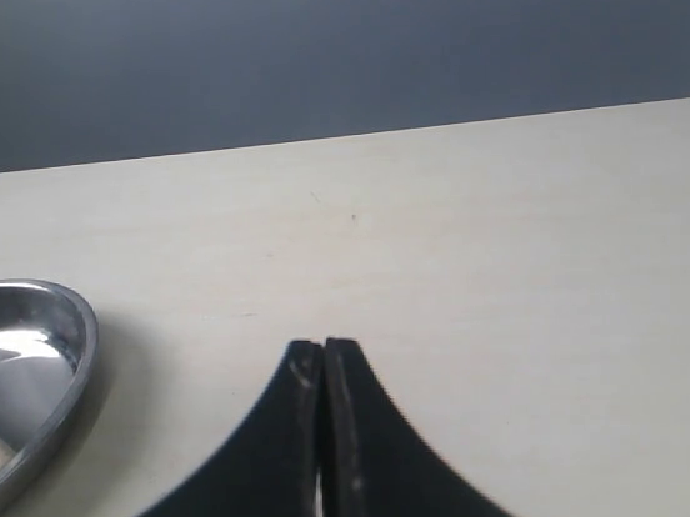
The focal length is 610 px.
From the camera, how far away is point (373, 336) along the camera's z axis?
1.224ft

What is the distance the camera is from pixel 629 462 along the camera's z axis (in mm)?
289

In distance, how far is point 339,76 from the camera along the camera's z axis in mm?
806

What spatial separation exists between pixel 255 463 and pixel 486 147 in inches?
20.14

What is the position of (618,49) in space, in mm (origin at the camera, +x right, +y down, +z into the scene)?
(332, -255, 751)

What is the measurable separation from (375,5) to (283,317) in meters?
0.499

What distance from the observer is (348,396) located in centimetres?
9.4

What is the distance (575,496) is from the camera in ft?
0.918

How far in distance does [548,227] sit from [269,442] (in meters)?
0.391

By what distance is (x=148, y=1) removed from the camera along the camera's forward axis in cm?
74.7

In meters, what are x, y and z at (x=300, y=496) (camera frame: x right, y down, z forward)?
(-0.005, 0.026, 0.070)

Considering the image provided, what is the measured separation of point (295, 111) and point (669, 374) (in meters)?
0.634

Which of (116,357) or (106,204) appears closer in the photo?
(116,357)

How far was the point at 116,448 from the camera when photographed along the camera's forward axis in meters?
0.332

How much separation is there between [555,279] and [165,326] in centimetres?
25.2

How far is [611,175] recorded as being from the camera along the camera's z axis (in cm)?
48.5

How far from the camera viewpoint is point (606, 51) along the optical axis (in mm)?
756

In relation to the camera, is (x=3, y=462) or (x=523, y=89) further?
(x=523, y=89)

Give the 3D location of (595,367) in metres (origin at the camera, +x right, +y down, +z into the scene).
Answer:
(0.131, 0.057, 0.334)

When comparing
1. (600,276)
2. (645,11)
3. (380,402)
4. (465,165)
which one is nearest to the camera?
(380,402)

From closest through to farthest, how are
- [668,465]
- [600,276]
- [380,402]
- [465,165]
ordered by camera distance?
[380,402] → [668,465] → [600,276] → [465,165]

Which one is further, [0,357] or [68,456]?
[0,357]

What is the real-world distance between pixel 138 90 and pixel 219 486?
852 mm
